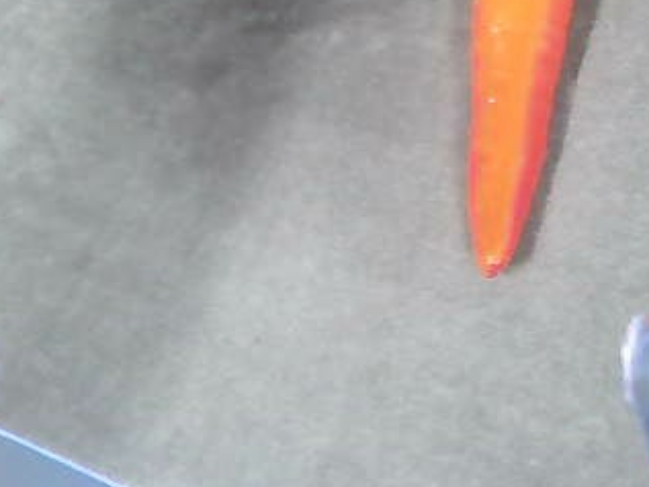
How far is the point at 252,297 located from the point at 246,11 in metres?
0.145

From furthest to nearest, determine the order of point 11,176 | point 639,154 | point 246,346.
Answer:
point 11,176, point 246,346, point 639,154

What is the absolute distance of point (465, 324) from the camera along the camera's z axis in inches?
14.50

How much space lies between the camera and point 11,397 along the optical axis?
428mm

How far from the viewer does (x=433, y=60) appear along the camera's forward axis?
0.406m

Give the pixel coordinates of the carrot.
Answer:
[521,95]

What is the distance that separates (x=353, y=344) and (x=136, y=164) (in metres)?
0.143

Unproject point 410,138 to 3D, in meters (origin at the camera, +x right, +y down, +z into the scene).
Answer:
(0.037, -0.046, 0.399)

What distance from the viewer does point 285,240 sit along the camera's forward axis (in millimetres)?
404

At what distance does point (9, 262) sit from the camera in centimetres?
45.1

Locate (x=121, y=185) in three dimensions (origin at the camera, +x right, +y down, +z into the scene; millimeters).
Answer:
(-97, -28, 441)

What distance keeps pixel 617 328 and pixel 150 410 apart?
195 mm

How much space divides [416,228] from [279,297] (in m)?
0.066

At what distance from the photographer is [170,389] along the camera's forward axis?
40.2 centimetres

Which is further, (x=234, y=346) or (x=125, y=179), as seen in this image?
(x=125, y=179)

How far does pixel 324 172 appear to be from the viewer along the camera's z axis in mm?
407

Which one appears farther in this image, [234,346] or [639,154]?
[234,346]

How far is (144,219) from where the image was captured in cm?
43.1
